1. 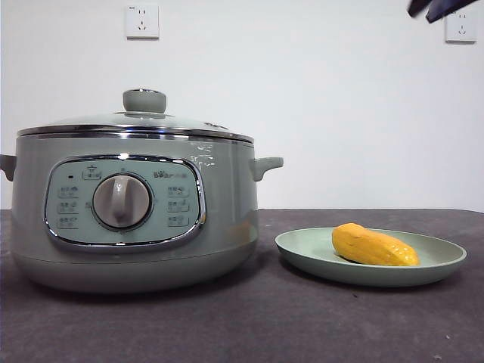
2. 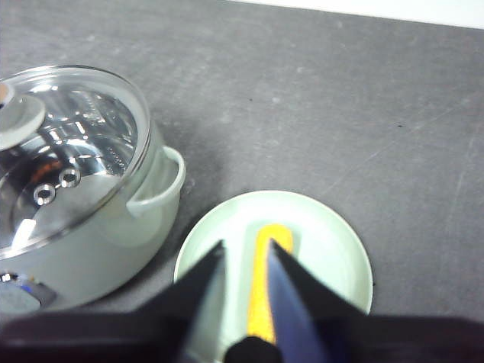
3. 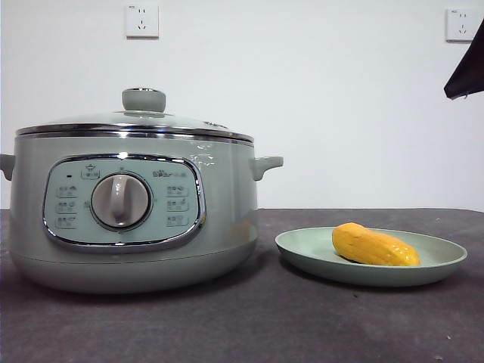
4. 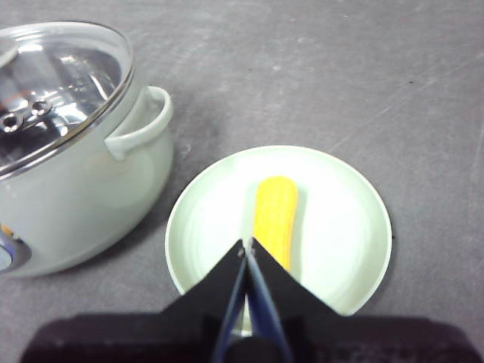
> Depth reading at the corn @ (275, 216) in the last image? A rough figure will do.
12 inches
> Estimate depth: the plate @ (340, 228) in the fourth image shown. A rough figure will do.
13 inches
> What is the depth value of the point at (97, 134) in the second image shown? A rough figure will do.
17 inches
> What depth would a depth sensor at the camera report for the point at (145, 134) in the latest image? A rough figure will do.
11 inches
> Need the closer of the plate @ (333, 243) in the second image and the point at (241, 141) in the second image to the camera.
the plate @ (333, 243) in the second image
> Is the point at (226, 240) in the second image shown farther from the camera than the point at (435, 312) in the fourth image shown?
yep
